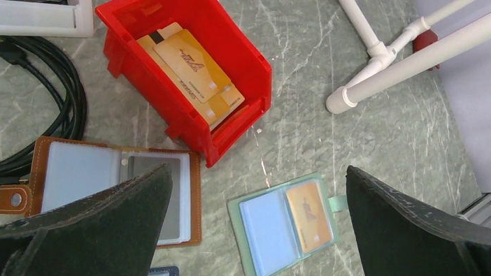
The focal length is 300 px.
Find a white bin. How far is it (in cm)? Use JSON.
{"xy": [3, 17], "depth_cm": 25.3}
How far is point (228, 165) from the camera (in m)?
0.378
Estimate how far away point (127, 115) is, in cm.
32.6
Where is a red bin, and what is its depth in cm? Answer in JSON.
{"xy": [177, 1], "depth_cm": 34.2}
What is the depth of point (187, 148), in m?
0.352
